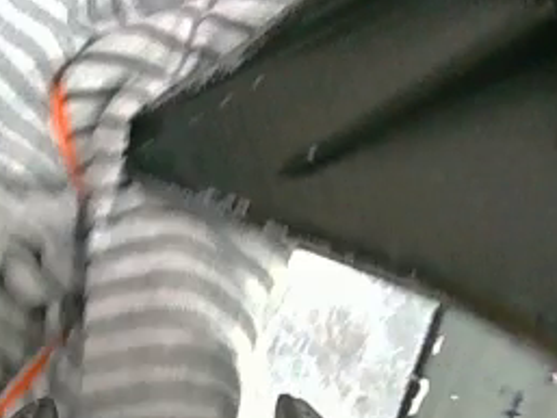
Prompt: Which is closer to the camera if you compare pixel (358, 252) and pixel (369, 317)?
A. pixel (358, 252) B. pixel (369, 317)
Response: A.

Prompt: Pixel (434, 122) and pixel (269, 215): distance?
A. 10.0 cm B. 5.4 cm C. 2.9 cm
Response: C.

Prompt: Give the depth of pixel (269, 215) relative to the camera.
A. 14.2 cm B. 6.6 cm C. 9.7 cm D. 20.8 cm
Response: A.

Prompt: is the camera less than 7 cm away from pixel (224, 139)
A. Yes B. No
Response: B.

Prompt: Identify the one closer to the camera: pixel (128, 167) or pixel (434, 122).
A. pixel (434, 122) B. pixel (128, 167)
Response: A.

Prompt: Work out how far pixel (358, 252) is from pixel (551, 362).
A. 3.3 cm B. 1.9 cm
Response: A.

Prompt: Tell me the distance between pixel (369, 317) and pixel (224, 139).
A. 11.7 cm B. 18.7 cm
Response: A.

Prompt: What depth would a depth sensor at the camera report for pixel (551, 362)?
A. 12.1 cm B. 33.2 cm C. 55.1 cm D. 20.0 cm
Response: A.

